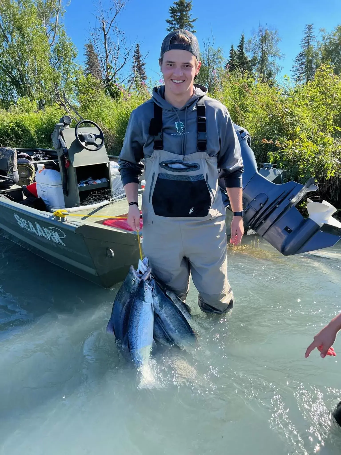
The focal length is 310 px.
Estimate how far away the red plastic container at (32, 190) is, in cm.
501.6
